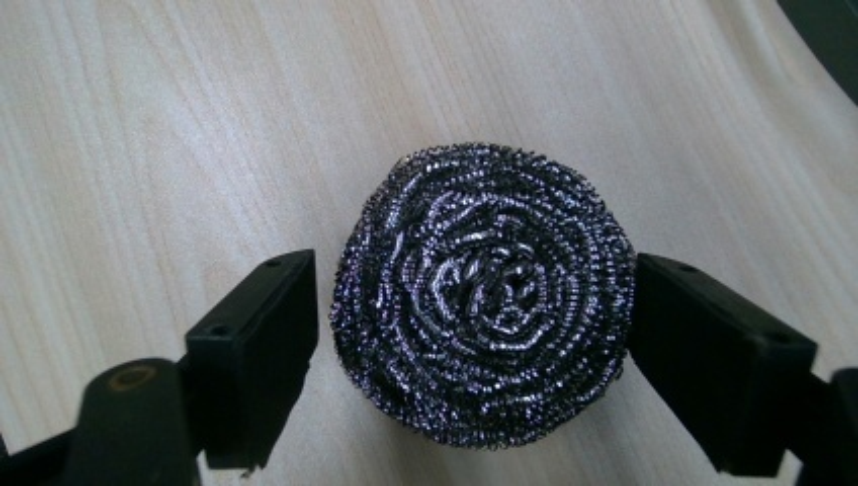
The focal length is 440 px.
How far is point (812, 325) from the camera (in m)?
0.112
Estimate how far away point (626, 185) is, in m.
0.115
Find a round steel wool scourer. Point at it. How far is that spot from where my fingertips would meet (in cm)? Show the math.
Where the fingertips would meet: at (462, 276), depth ≈ 11.2 cm
Round steel wool scourer: at (480, 312), depth ≈ 7.9 cm
Ahead = object depth − fingertip depth = 7.9 − 11.2 = -3.3 cm
Right of the fingertips ≈ 0.1 cm
Down from the fingertips ≈ 0.4 cm
Total distance = √(ahead² + right² + down²) = √((-3.3)² + 0.1² + 0.4²) = 3.3 cm
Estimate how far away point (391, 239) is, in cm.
8.2
